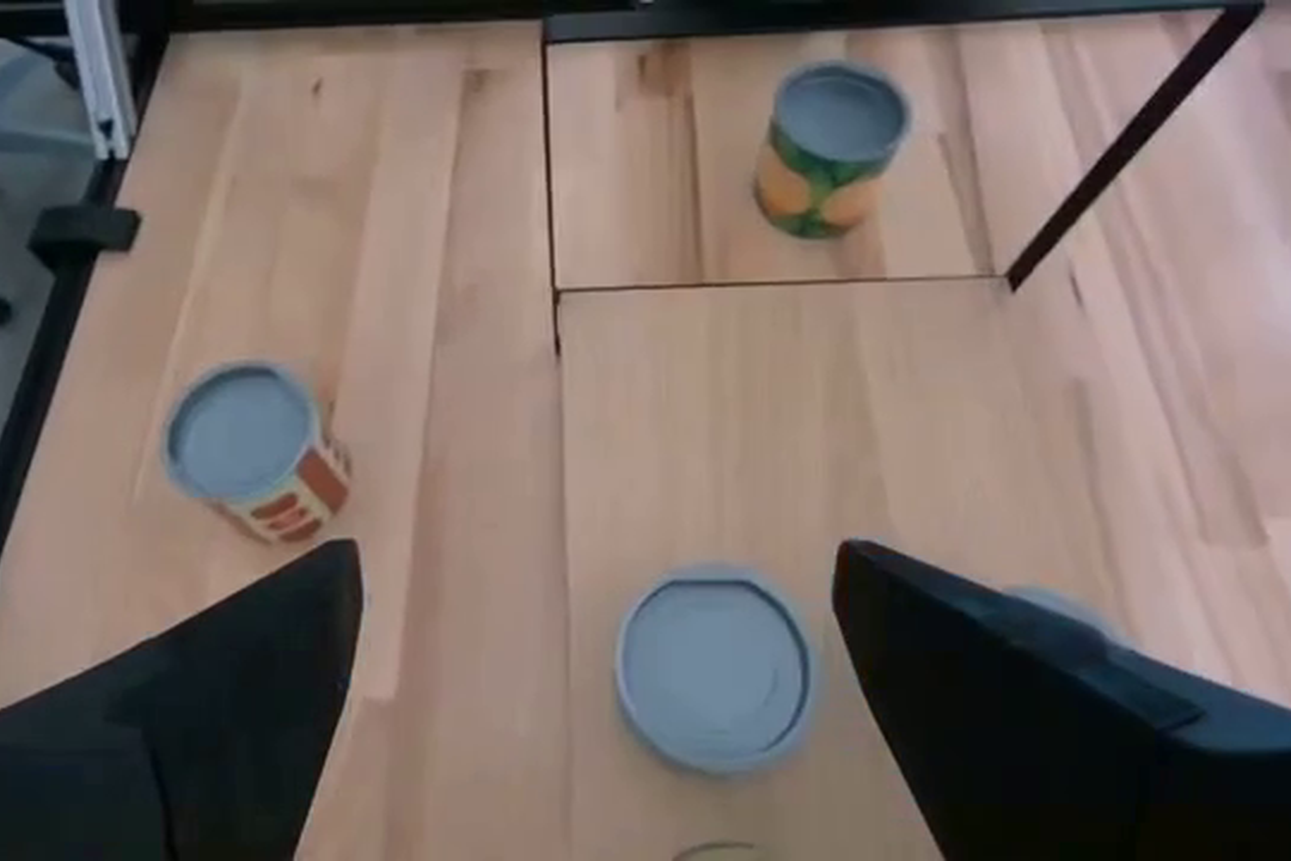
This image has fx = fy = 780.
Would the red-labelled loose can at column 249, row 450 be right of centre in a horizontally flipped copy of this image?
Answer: Yes.
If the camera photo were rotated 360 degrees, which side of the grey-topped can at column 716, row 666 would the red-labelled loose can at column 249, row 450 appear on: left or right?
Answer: Left.
